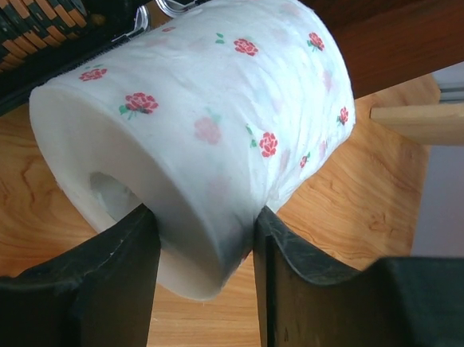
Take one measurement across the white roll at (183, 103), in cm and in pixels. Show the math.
Real size: about 9.1 cm
Opposite edges: (117, 48), (291, 193)
Size in the image = sqrt((291 - 117)^2 + (193 - 48)^2) = 226 px
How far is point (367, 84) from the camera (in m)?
0.218
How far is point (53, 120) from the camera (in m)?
0.121
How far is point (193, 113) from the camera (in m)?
0.111
